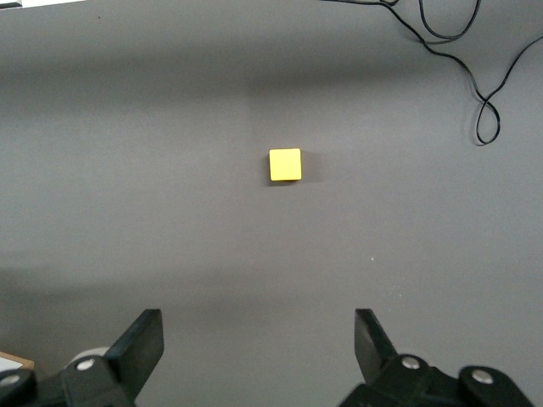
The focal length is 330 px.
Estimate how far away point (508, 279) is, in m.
0.583
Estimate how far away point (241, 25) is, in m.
0.565
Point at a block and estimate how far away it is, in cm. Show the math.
Position in the image: (285, 164)
Opposite edges: (284, 148), (286, 181)
Apparent size = sqrt((286 - 284)**2 + (181 - 148)**2) = 33 px
Real size ~ 5.4 cm
Distance = focal length * real size / apparent size = 330 * 5.4 / 33 = 54.0 cm
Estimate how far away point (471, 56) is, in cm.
54.6
